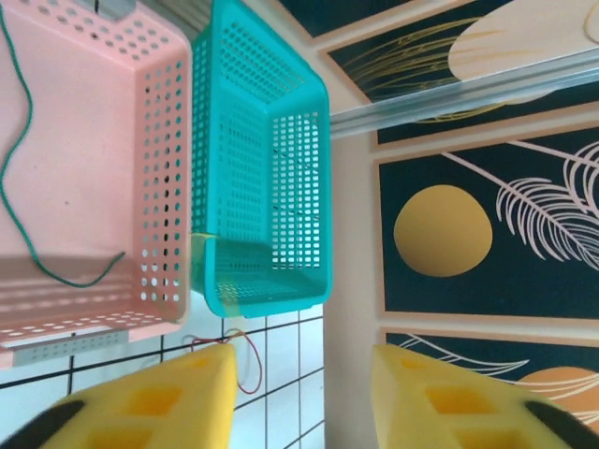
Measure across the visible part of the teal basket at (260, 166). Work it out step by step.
Real span ≈ 35.4 cm
Opposite edges: (261, 21), (261, 315)
Apparent span = 315 - 21 = 294 px
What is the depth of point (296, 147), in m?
0.603
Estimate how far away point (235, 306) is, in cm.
37.6
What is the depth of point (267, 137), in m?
0.618
